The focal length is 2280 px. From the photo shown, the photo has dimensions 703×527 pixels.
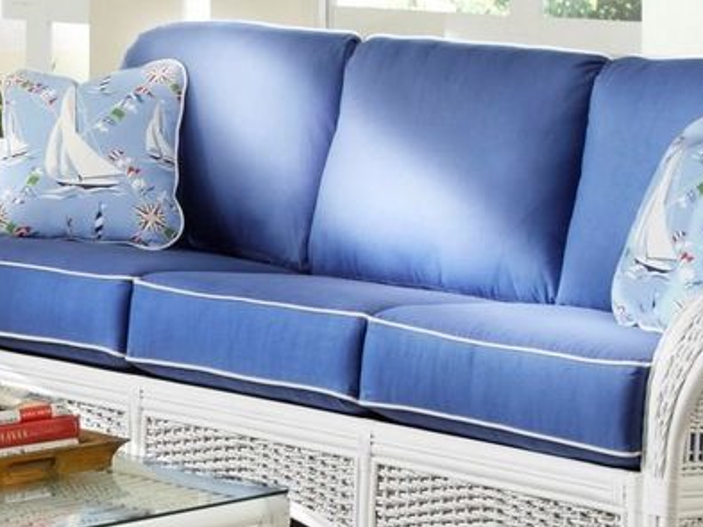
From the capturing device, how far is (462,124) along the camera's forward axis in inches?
175

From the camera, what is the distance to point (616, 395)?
3.55 meters

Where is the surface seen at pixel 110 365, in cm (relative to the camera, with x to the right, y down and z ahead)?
(-47, 20, 444)

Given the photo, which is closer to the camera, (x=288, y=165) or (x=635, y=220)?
(x=635, y=220)

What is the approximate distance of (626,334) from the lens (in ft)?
12.2

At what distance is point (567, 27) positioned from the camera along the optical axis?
18.3 ft

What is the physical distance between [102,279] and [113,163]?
0.49 metres

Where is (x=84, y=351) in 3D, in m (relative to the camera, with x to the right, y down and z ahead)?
(-0.52, 0.17, 4.46)

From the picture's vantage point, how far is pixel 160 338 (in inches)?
169

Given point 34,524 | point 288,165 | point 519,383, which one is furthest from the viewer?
point 288,165

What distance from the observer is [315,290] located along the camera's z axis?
424 centimetres

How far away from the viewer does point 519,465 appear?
3740 millimetres

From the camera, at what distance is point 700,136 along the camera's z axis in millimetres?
3898

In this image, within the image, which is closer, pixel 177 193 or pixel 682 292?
pixel 682 292

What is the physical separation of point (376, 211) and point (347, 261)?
127mm

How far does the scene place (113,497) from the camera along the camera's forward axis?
118 inches

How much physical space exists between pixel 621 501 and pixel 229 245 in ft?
5.07

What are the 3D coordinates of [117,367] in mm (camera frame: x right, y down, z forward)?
(-453, 201, 4425)

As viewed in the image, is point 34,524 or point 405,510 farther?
point 405,510

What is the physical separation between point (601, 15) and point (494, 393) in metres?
1.98

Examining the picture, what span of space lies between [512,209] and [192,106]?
3.18 ft

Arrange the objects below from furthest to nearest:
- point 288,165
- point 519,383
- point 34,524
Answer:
point 288,165
point 519,383
point 34,524

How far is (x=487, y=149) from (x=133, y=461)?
54.1 inches
